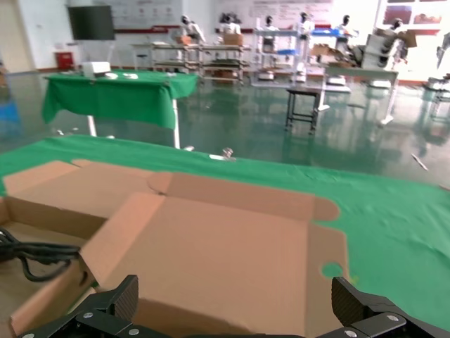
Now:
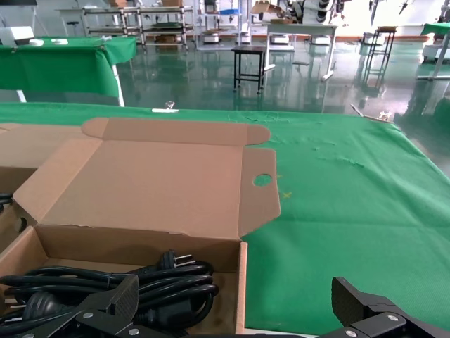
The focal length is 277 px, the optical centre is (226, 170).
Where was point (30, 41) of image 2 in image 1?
[106, 74]
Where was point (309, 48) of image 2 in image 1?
[366, 90]
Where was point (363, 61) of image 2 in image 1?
[425, 107]
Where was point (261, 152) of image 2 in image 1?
[329, 232]
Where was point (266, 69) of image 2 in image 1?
[319, 109]
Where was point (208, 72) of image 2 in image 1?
[260, 108]
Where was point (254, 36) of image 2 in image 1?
[309, 76]
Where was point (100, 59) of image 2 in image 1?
[163, 94]
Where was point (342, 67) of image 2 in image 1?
[401, 112]
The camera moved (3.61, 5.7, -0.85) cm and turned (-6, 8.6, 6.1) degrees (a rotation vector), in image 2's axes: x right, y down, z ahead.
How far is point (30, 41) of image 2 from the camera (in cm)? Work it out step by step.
Same point in image 1: (106, 74)
Lens distortion: small
Corrected for the turn = (106, 74) rotated by (6, -8.6, -6.1) degrees = (33, 48)
Parallax in y = 48 - 41 = 7 px, too small to triangulate
Depth by eye ≈ 190.4 cm
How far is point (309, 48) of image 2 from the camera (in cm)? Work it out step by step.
Same point in image 1: (366, 90)
Lens distortion: small
Corrected for the turn = (366, 90) rotated by (6, -8.6, -6.1) degrees = (311, 51)
Parallax in y = 51 - 48 = 3 px, too small to triangulate
Depth by eye ≈ 457.0 cm
